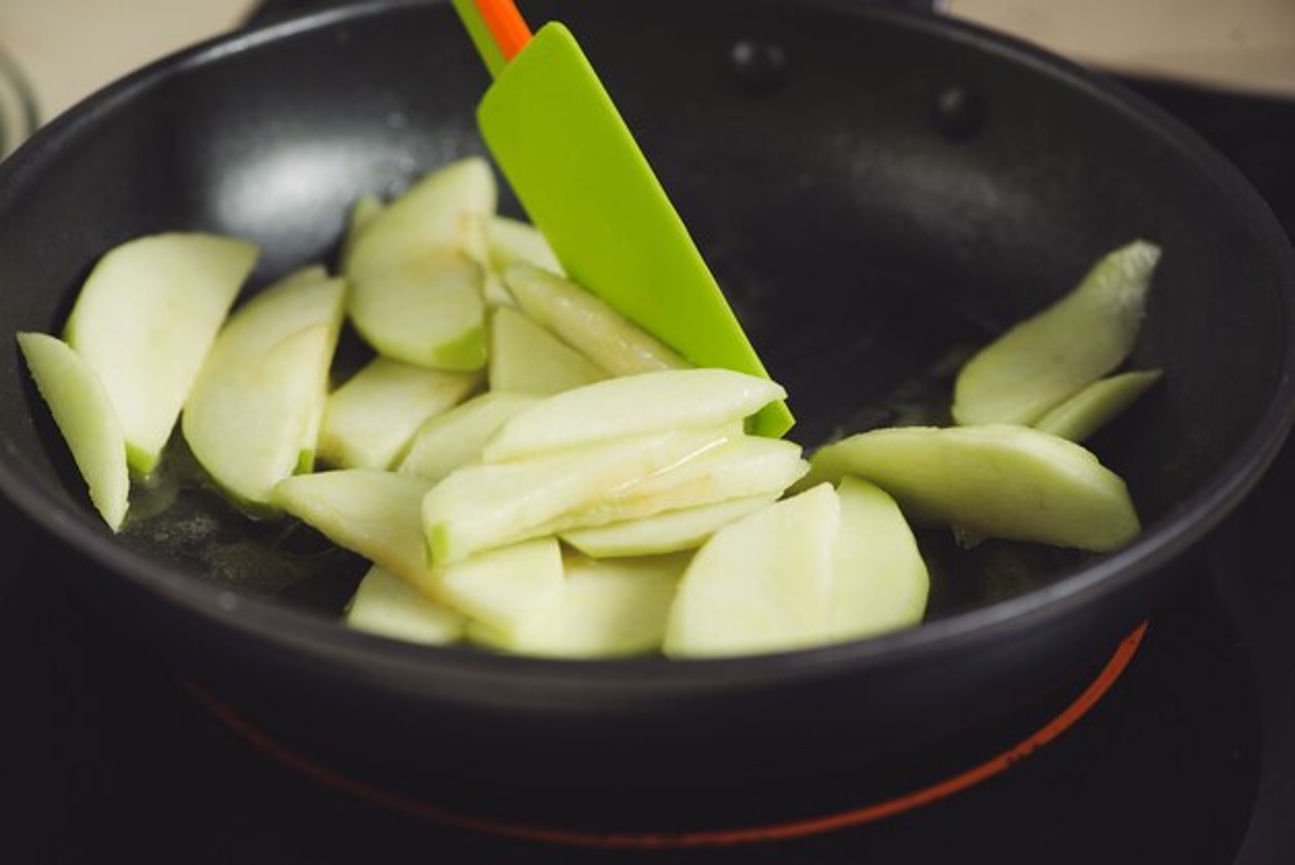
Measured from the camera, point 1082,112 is 0.50 m away.
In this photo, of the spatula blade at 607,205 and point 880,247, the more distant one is point 880,247.
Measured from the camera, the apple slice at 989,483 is 0.42 m away.
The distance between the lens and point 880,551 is 0.40 m.
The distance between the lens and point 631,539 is 0.41 m.
